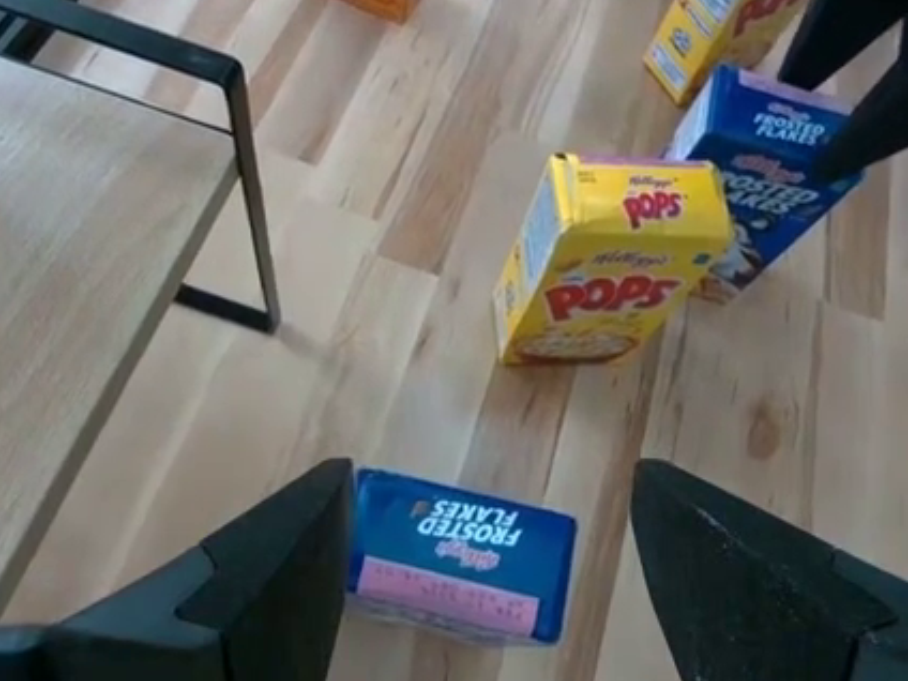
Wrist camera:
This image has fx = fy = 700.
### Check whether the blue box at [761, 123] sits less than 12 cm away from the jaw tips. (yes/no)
no

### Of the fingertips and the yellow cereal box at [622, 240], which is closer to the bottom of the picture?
the fingertips

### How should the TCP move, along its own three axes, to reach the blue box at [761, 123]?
right: 13.0 cm / up: 5.5 cm / forward: 22.5 cm

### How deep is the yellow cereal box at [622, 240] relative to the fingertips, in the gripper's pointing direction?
18.1 cm

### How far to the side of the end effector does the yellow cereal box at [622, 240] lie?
right: 6.2 cm

